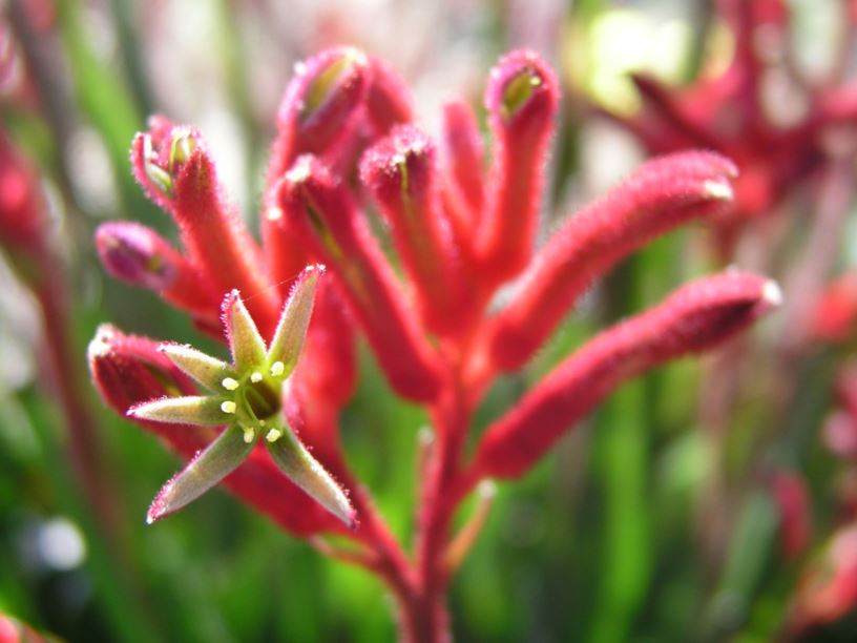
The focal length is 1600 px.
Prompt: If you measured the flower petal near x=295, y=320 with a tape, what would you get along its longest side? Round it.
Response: 1 centimetre

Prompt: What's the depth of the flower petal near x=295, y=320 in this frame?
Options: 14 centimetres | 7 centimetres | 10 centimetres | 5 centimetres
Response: 14 centimetres

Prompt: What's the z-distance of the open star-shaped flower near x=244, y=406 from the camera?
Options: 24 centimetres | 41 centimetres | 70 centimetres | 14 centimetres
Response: 14 centimetres

